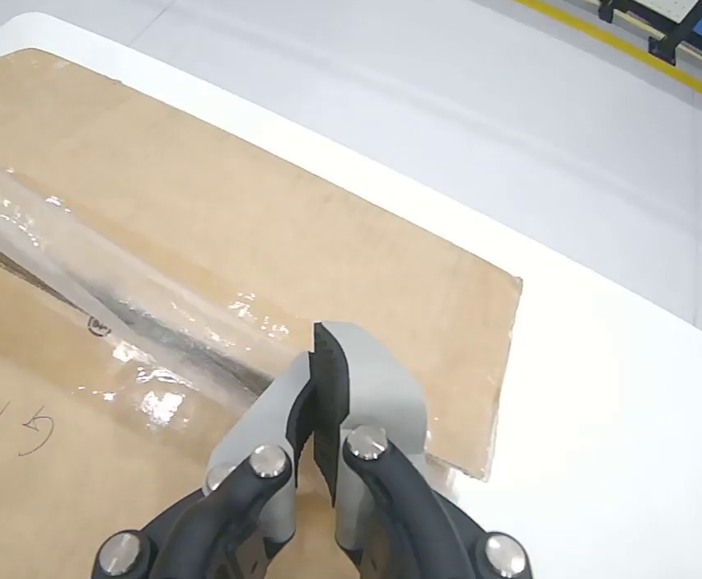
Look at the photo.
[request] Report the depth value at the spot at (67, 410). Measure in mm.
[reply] About 143 millimeters from the camera.
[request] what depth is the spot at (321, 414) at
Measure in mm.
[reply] Somewhere near 101 millimeters.
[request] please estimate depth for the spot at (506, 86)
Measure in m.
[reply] The depth is 1.508 meters.
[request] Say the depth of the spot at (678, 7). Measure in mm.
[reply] Its depth is about 1644 millimeters.
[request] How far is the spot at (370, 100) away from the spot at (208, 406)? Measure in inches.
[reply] Roughly 54.7 inches in a straight line.
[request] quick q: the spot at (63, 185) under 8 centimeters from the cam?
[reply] nope
